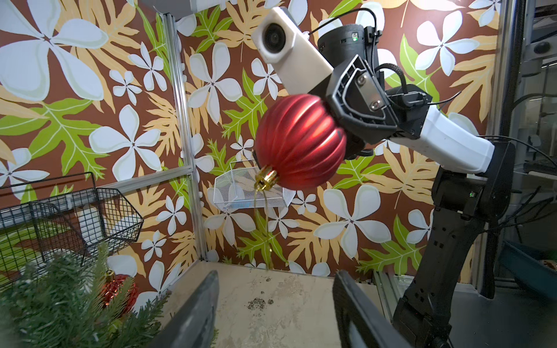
Sighting down the gripper, is the glossy faceted red bauble seen at (300, 139) within 3.6 centimeters of that line? Return a boolean.
Answer: false
Side of the faceted red ornament seen at (115, 280) with respect to the end effector: left or right?
Answer: left
If the end effector travels 4.6 centimeters straight along where it's pointed, does it stop short of the glossy faceted red bauble seen at (300, 139)? Return a boolean.
Answer: false
How far ahead, along the approach direction, is the faceted red ornament seen at (115, 280) from the gripper fingers in centimeters?
Answer: 11.6
